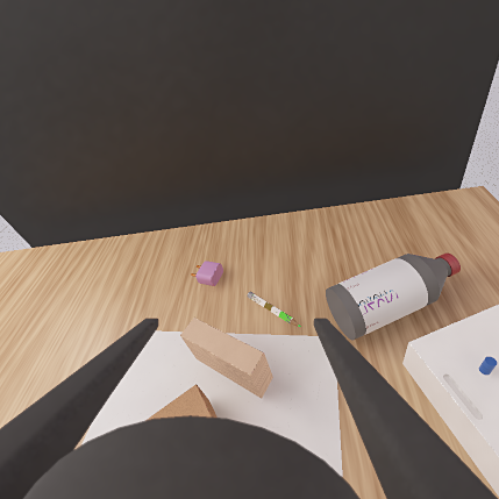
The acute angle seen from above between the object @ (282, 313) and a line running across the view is 42 deg.
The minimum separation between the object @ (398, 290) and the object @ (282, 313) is 1.8 inches.
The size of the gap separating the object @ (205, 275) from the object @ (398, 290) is 7.3 inches.
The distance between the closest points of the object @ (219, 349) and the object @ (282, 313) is 2.9 inches.
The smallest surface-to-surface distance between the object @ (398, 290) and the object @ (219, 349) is 4.3 inches.
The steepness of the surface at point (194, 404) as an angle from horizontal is 0 deg.
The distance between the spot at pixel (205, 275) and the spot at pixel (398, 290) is 11.4 inches.
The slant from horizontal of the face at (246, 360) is 0 deg.
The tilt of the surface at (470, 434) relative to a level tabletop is 90 deg.
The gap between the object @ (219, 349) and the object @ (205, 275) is 3.9 inches.
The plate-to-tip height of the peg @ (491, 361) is 0.8 inches.
